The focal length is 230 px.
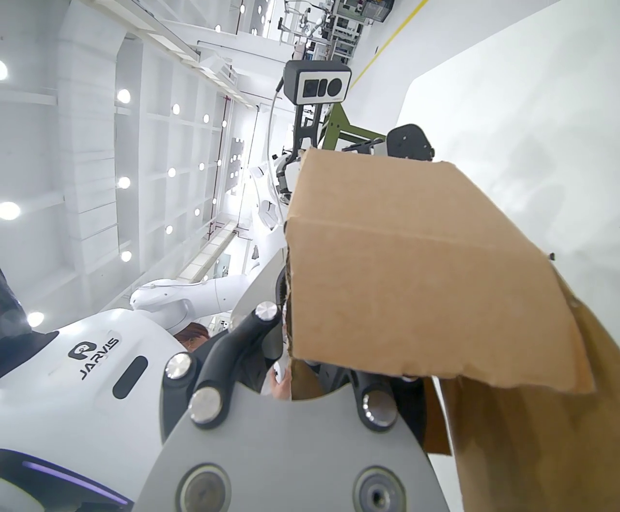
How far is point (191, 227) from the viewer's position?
603.5cm

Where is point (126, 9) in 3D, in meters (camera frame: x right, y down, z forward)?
(-2.505, -3.257, 2.744)

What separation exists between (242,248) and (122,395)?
620.1 cm

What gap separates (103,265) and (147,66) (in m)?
3.60

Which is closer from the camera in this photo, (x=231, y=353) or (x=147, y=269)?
(x=231, y=353)

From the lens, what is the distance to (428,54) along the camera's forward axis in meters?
1.42

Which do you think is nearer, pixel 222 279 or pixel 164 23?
pixel 222 279

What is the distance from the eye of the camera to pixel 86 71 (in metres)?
2.99

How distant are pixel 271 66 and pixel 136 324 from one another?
15.650 feet

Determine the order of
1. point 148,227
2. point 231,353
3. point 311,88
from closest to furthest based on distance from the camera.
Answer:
point 231,353 → point 311,88 → point 148,227

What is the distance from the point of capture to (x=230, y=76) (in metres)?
4.92

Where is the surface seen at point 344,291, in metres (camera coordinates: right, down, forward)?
(0.009, 0.011, 0.054)

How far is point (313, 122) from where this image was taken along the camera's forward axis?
28.2cm

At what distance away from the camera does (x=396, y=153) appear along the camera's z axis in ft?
0.69

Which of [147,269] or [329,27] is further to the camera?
[147,269]

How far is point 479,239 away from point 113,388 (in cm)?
44.4

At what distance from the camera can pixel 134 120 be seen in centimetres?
379.2

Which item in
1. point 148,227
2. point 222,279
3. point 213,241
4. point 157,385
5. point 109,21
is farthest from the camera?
point 213,241

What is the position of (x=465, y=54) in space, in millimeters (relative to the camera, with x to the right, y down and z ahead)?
(280, -335, 369)

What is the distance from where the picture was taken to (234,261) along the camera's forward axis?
247.16 inches

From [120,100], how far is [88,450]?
5176 mm

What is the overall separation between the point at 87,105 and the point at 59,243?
2.21 metres

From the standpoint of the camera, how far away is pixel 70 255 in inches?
139.22
